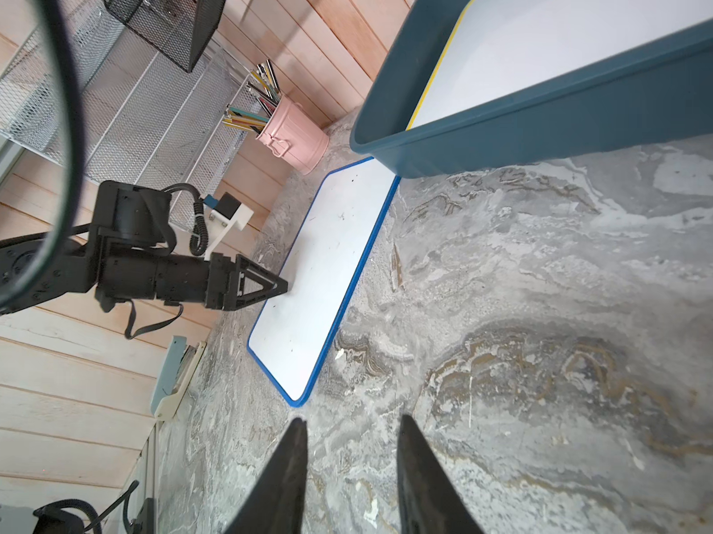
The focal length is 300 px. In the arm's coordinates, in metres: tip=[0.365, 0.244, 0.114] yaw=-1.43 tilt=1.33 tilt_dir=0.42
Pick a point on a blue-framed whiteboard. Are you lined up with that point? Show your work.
Blue-framed whiteboard: pixel (323, 277)
Going straight down, the gripper lands at: (512, 480)
Offset right in the image ≈ -0.169 m
Offset up in the image ≈ 0.222 m
Image right, in the arm's axes = (cos(yaw), sin(yaw)) = (cos(-1.43), sin(-1.43)) = (0.140, -0.990)
Image up, in the arm's axes = (-sin(yaw), cos(yaw)) = (0.990, 0.140)
Move = offset right × image right + offset up × image up = -0.169 × (0.140, -0.990) + 0.222 × (0.990, 0.140) = (0.196, 0.198) m
Target = tip + move = (0.365, 0.244) + (0.196, 0.198) = (0.561, 0.442) m
Distance to move = √(0.196² + 0.198²) = 0.279 m
Lined up (within 0.02 m)? 0.279 ≥ 0.02, so no
